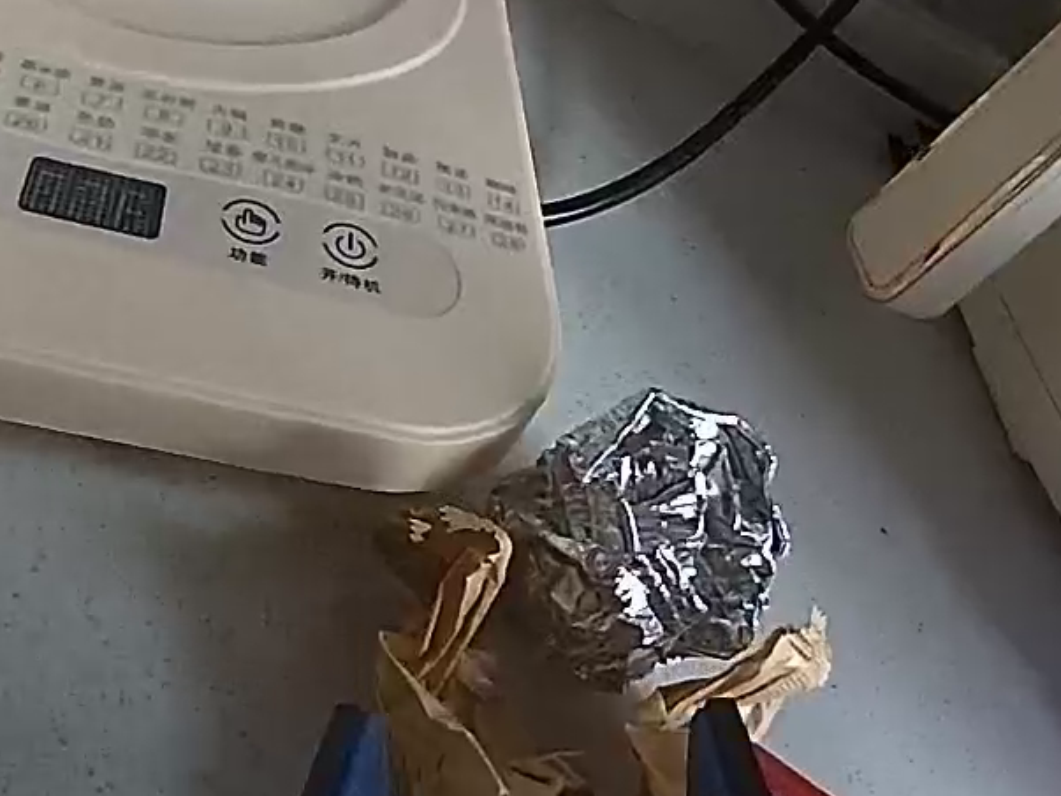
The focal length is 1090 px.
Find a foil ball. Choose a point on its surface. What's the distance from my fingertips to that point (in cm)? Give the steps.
Where the fingertips would meet: at (525, 744), depth ≈ 13.1 cm
Foil ball: at (655, 532), depth ≈ 17.0 cm
Ahead = object depth - fingertip depth = 17.0 - 13.1 = 3.9 cm
Right of the fingertips ≈ 2.0 cm
Down from the fingertips ≈ -2.4 cm
Straight-line distance = √(ahead² + right² + down²) = √(3.9² + 2.0² + (-2.4)²) = 5.0 cm
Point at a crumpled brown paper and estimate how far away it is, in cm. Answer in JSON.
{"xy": [532, 779], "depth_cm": 15.0}
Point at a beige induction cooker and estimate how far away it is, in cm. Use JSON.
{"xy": [109, 110], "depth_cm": 17.4}
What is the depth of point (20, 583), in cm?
15.0
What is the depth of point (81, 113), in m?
0.171
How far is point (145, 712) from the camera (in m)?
0.149
